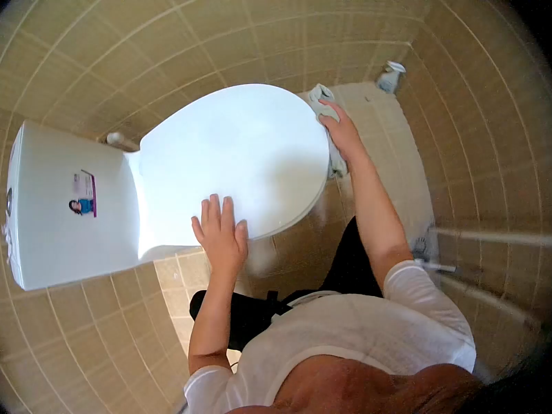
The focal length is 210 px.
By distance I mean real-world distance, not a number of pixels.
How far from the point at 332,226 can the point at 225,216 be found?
53.3 cm

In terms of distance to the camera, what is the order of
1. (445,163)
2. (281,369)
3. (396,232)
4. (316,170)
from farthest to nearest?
1. (445,163)
2. (316,170)
3. (396,232)
4. (281,369)

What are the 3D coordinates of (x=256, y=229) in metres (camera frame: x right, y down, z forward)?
(-0.038, 0.046, 0.421)

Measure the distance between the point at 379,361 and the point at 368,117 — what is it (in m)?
0.928

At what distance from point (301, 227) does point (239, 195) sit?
1.474ft

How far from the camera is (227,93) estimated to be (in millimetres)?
421

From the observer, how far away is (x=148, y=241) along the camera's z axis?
1.526 feet

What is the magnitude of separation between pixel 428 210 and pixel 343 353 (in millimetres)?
852

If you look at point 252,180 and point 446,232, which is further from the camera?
point 446,232

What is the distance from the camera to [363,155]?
37.0cm

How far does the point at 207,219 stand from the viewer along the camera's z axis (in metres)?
0.393

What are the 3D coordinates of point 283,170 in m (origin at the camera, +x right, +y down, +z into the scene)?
(0.014, -0.071, 0.413)

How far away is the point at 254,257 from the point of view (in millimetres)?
843

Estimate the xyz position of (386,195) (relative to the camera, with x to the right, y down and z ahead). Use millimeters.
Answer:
(213, -21, 365)

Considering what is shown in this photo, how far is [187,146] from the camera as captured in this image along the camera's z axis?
1.402 ft

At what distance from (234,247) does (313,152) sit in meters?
0.240

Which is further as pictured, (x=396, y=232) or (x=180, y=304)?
(x=180, y=304)

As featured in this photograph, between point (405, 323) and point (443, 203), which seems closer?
point (405, 323)

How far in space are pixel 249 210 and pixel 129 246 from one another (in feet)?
1.184

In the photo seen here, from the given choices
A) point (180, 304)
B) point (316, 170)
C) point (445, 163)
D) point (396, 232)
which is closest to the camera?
point (396, 232)

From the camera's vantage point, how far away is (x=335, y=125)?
1.270ft

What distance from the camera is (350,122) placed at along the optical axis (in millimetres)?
385

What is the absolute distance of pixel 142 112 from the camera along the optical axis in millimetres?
616
